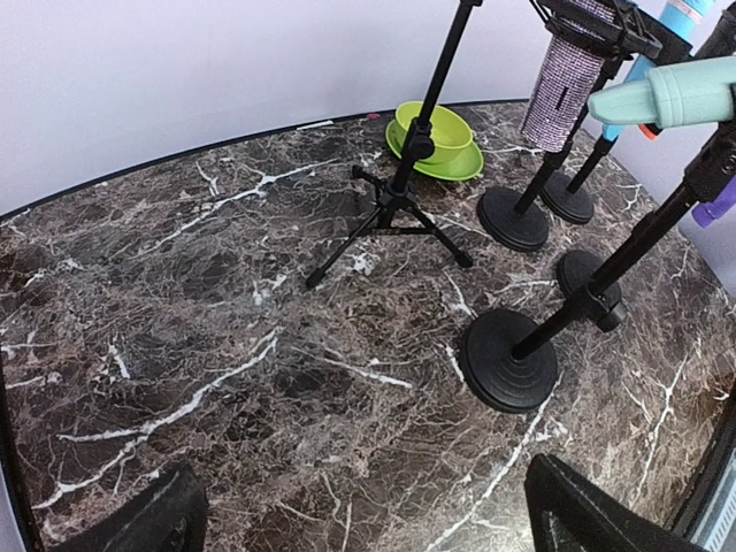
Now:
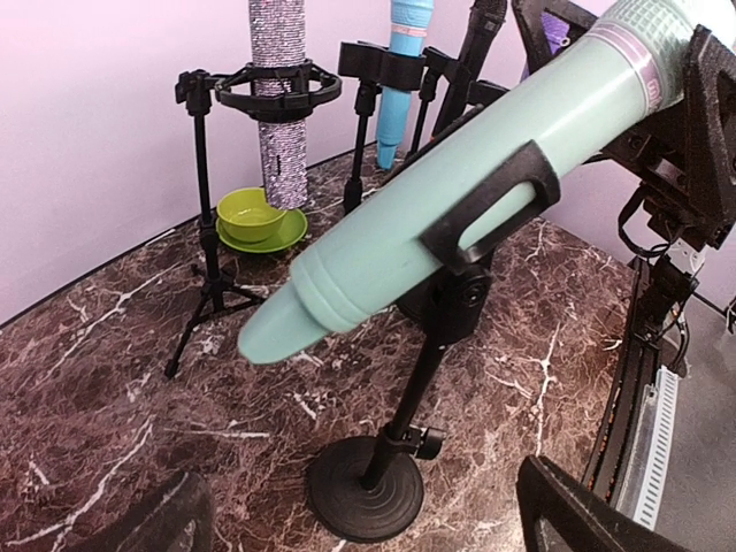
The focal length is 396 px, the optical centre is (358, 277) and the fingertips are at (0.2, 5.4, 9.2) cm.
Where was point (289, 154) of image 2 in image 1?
[577, 89]
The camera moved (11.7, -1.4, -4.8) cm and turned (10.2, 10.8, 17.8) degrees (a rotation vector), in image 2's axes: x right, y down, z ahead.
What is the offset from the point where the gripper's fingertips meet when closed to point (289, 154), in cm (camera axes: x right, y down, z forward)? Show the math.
In image 1: (577, 89)
Lens distortion: too large to triangulate
Depth by eye ≈ 30.0 cm
Right of the camera ≈ -5.5 cm
Down from the camera ≈ -9.7 cm
Offset = (right, down, depth) - fingertips = (-5.5, -9.7, 30.0) - (0.2, 5.4, 9.2) = (-5.7, -15.1, 20.8) cm
If I closed now, would that point be between the fingertips? no
